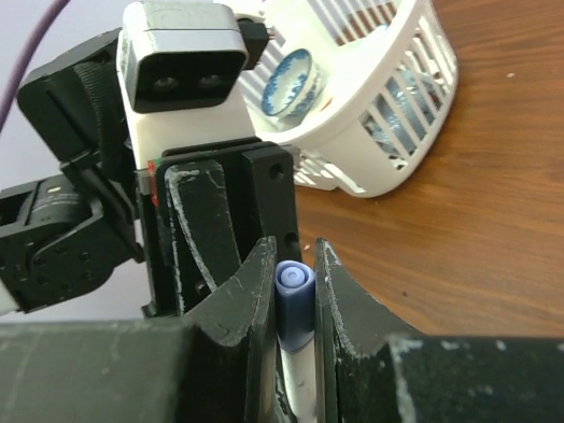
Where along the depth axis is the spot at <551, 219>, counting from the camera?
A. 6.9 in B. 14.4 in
B.
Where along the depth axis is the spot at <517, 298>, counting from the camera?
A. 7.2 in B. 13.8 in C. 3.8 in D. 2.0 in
B.
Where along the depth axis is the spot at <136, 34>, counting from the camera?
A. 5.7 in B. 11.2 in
A.
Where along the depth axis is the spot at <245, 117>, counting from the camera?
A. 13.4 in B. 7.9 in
B.
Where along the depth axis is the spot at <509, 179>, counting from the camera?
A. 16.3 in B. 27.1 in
A.
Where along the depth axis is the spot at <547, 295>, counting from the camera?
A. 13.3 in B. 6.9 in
A.
